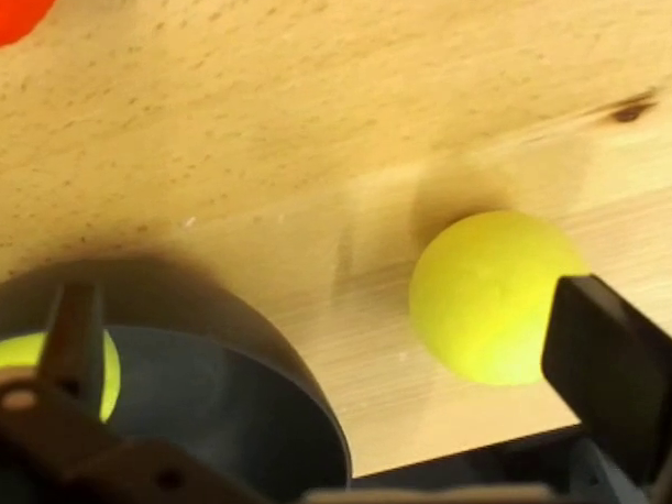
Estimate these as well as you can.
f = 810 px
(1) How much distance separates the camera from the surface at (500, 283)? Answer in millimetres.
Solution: Somewhere near 279 millimetres.
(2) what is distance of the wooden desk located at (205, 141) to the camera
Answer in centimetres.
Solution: Depth: 26.8 centimetres.
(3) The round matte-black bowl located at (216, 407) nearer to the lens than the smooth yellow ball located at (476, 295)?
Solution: nope
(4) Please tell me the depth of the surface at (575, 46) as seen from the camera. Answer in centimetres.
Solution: Around 27.2 centimetres.
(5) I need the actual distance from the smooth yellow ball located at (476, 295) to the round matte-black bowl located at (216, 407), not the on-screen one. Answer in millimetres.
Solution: approx 122 millimetres
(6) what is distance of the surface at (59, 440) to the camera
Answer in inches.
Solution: That's 3.8 inches.
